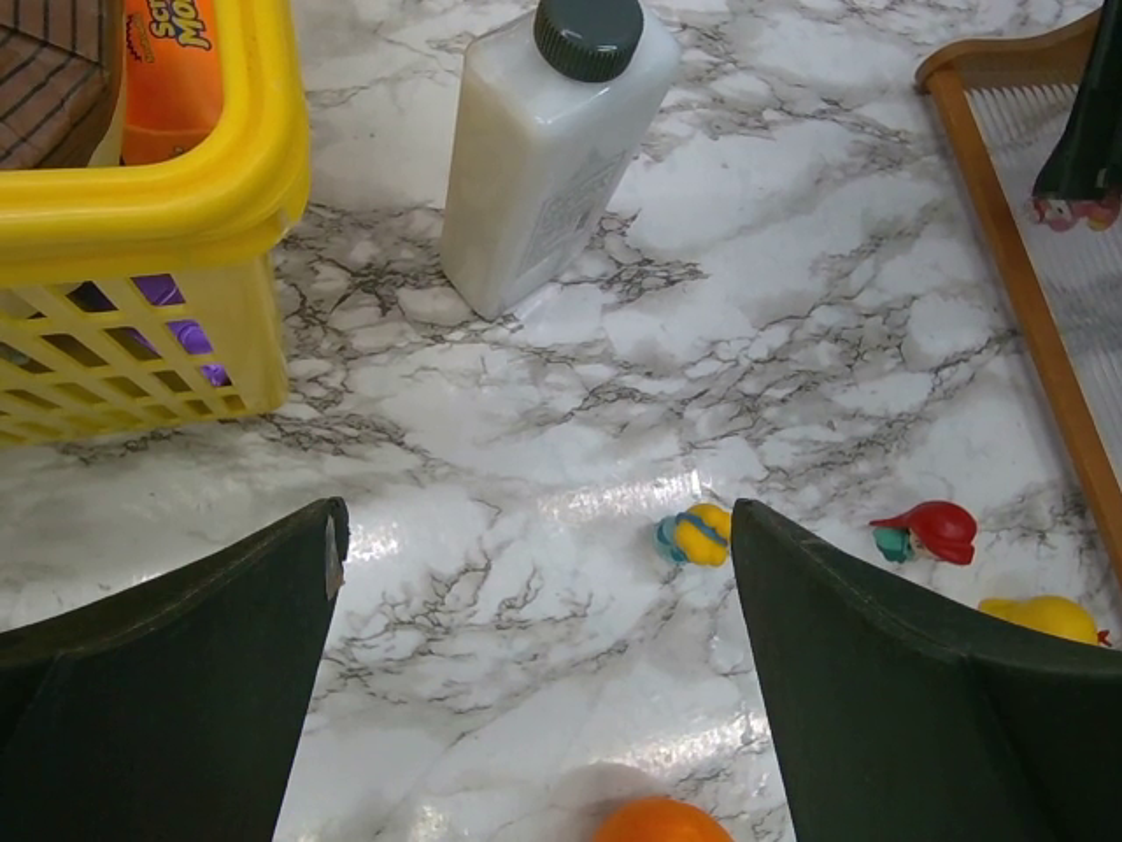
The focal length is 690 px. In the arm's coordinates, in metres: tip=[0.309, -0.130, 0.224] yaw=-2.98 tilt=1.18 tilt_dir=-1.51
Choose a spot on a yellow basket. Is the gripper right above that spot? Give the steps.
Yellow basket: at (200, 218)
Going straight down, the gripper lands at: (456, 583)
Gap right in the picture ≈ -0.066 m
Gap up in the picture ≈ 0.044 m
Picture right, in the arm's axes = (cos(yaw), sin(yaw)) = (cos(-2.98), sin(-2.98)) = (-0.987, -0.161)
Picture up, in the arm's axes = (-sin(yaw), cos(yaw)) = (0.161, -0.987)
Move = gap right × picture right + gap up × picture up = -0.066 × (-0.987, -0.161) + 0.044 × (0.161, -0.987) = (0.072, -0.033) m
Target = tip + move = (0.309, -0.130) + (0.072, -0.033) = (0.381, -0.163) m
Length of the move = √(0.072² + (-0.033)²) = 0.079 m
Lined up (within 0.02 m)? 0.079 ≥ 0.02, so no
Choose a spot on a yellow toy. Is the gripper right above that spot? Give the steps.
Yellow toy: at (695, 535)
Going straight down, the gripper lands at: (456, 583)
Gap right in the picture ≈ 0.109 m
Gap up in the picture ≈ 0.020 m
Picture right, in the arm's axes = (cos(yaw), sin(yaw)) = (cos(-2.98), sin(-2.98)) = (-0.987, -0.161)
Picture up, in the arm's axes = (-sin(yaw), cos(yaw)) = (0.161, -0.987)
Move = gap right × picture right + gap up × picture up = 0.109 × (-0.987, -0.161) + 0.020 × (0.161, -0.987) = (-0.104, -0.037) m
Target = tip + move = (0.309, -0.130) + (-0.104, -0.037) = (0.205, -0.167) m
Length of the move = √((-0.104)² + (-0.037)²) = 0.110 m
Lined up (within 0.02 m)? 0.110 ≥ 0.02, so no
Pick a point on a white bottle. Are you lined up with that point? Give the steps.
White bottle: at (563, 92)
Going straight down, the gripper lands at: (456, 583)
Gap right in the picture ≈ 0.015 m
Gap up in the picture ≈ 0.150 m
Picture right, in the arm's axes = (cos(yaw), sin(yaw)) = (cos(-2.98), sin(-2.98)) = (-0.987, -0.161)
Picture up, in the arm's axes = (-sin(yaw), cos(yaw)) = (0.161, -0.987)
Move = gap right × picture right + gap up × picture up = 0.015 × (-0.987, -0.161) + 0.150 × (0.161, -0.987) = (0.009, -0.150) m
Target = tip + move = (0.309, -0.130) + (0.009, -0.150) = (0.318, -0.280) m
Length of the move = √(0.009² + (-0.150)²) = 0.150 m
Lined up (within 0.02 m)? 0.150 ≥ 0.02, so no
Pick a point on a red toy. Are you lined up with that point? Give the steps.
Red toy: at (940, 527)
Going straight down, the gripper lands at: (456, 583)
Gap right in the picture ≈ 0.251 m
Gap up in the picture ≈ 0.028 m
Picture right, in the arm's axes = (cos(yaw), sin(yaw)) = (cos(-2.98), sin(-2.98)) = (-0.987, -0.161)
Picture up, in the arm's axes = (-sin(yaw), cos(yaw)) = (0.161, -0.987)
Move = gap right × picture right + gap up × picture up = 0.251 × (-0.987, -0.161) + 0.028 × (0.161, -0.987) = (-0.243, -0.068) m
Target = tip + move = (0.309, -0.130) + (-0.243, -0.068) = (0.066, -0.198) m
Length of the move = √((-0.243)² + (-0.068)²) = 0.252 m
Lined up (within 0.02 m)? 0.252 ≥ 0.02, so no
